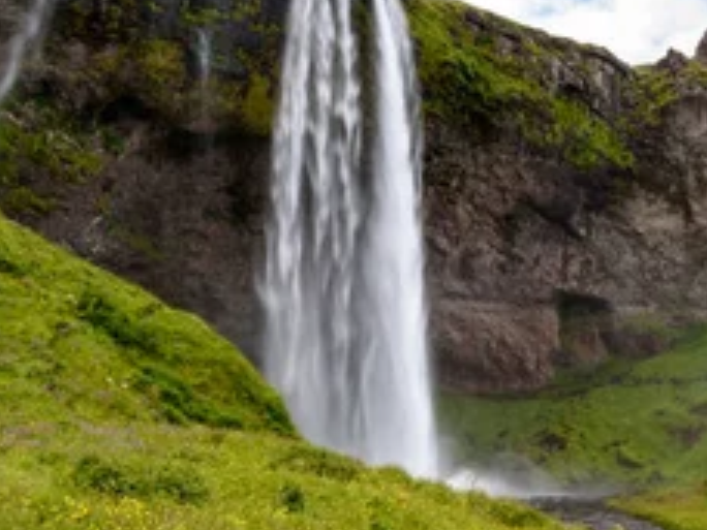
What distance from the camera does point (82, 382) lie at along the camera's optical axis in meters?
26.5

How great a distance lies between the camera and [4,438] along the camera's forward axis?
18677 mm

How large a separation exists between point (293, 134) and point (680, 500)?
119 feet

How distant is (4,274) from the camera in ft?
104

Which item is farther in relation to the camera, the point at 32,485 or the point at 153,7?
the point at 153,7

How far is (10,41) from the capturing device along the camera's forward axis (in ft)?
186

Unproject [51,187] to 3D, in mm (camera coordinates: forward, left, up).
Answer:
(57956, 17563, 4780)

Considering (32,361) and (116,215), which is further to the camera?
(116,215)

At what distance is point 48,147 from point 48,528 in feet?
171

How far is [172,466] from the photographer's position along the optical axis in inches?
705

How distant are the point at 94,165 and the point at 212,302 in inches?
499

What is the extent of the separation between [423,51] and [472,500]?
5706 centimetres

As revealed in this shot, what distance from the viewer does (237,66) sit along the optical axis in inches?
2537

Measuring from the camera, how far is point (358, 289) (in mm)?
66006

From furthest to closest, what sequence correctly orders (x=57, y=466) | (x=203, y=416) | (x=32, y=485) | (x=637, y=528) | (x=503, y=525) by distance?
(x=637, y=528)
(x=203, y=416)
(x=503, y=525)
(x=57, y=466)
(x=32, y=485)

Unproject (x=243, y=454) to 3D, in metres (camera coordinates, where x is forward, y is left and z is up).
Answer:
(22.73, 2.49, -4.58)

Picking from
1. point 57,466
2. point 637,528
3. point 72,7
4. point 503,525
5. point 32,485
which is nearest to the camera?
point 32,485

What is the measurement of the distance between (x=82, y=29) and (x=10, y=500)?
53107 mm

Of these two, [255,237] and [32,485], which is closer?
[32,485]

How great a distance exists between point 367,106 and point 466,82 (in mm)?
13953

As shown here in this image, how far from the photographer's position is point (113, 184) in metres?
61.6

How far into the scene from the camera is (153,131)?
63.1 metres

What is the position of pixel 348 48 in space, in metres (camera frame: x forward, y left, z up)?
(69.09, 0.01, 16.75)
